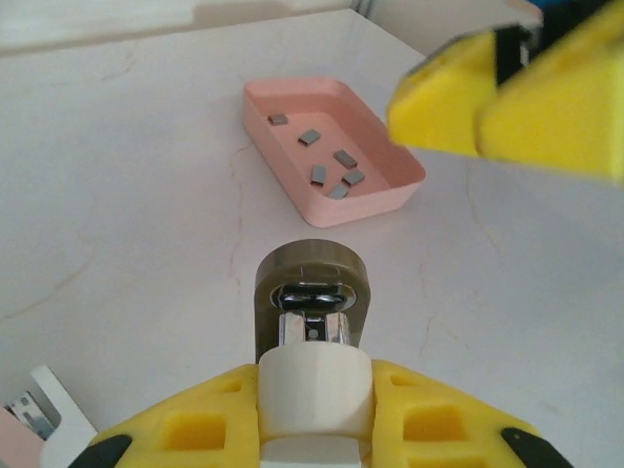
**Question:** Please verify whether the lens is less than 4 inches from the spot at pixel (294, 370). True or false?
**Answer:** true

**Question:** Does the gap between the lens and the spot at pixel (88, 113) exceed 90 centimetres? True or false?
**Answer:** false

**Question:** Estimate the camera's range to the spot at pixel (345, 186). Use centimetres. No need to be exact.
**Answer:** 42 centimetres

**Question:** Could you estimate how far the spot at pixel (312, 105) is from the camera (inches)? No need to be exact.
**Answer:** 19 inches

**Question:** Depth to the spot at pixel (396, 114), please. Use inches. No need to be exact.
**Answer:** 7 inches

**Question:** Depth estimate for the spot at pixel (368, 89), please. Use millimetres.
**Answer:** 573 millimetres

